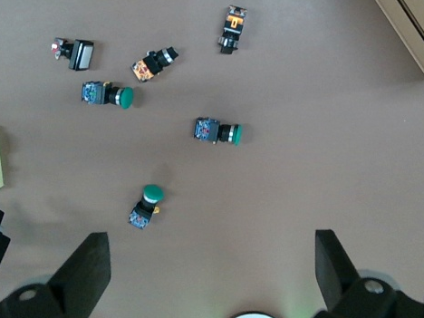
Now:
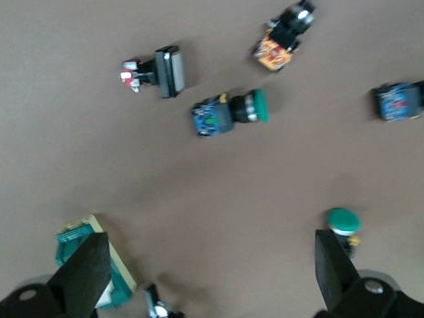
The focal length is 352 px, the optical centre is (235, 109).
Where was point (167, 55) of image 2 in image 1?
[81, 45]
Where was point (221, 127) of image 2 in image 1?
[96, 100]
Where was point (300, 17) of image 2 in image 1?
[165, 56]
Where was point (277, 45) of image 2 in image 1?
[146, 66]
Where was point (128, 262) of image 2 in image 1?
[4, 166]
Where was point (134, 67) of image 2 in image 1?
[61, 43]
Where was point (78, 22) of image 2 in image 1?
[40, 3]
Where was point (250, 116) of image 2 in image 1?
[116, 101]
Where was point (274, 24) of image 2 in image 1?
[149, 54]
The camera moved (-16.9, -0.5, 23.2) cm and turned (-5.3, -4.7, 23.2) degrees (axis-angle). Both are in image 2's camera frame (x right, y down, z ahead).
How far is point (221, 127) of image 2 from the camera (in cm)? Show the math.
In image 1: (96, 100)
Lens distortion: small
Corrected for the turn = (96, 100) rotated by (5.3, 4.7, -23.2) degrees = (129, 117)
Disparity in x = 129 − 221 = -92 px
Pixels from centre = 129 − 235 = -106 px
Depth = (focal length × move right − pixels from centre × move ahead) ÷ disparity = (352 × (-16.9) − (-106) × 23.2) ÷ (-92) = (-5948.8 − (-2459.2)) ÷ (-92) = -3489.6 ÷ (-92) = 37.9 cm
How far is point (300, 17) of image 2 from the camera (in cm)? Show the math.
In image 1: (165, 56)
Lens distortion: small
Corrected for the turn = (165, 56) rotated by (5.3, 4.7, -23.2) degrees = (171, 50)
Disparity in x = 171 − 300 = -129 px
Pixels from centre = 171 − 235 = -64 px
Depth = (focal length × move right − pixels from centre × move ahead) ÷ disparity = (352 × (-16.9) − (-64) × 23.2) ÷ (-129) = (-5948.8 − (-1484.8)) ÷ (-129) = -4464 ÷ (-129) = 34.6 cm
